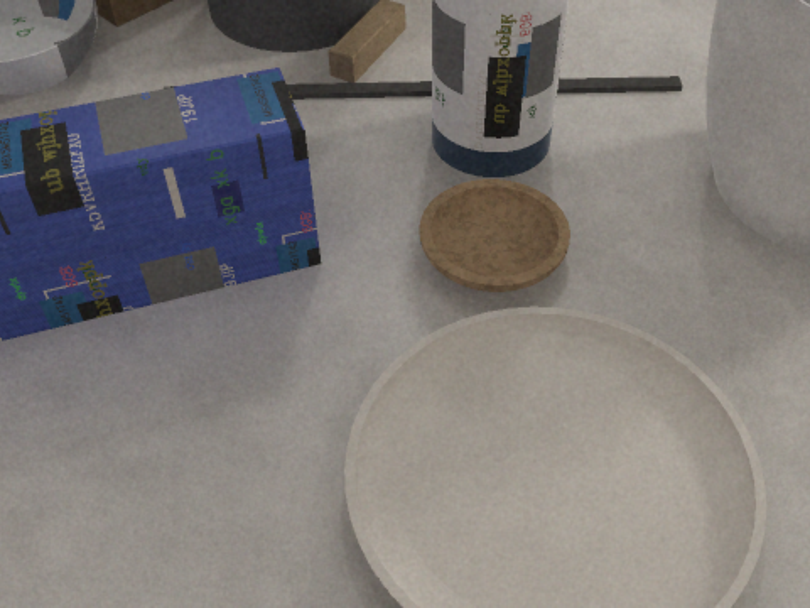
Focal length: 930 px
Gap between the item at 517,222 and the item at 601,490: 11 mm
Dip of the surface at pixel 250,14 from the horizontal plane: 89 deg
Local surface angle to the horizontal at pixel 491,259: 0 deg
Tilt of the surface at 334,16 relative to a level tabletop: 89 deg
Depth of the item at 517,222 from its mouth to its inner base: 10 mm
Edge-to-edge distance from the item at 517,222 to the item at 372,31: 102 mm
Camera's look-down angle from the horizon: 49 deg
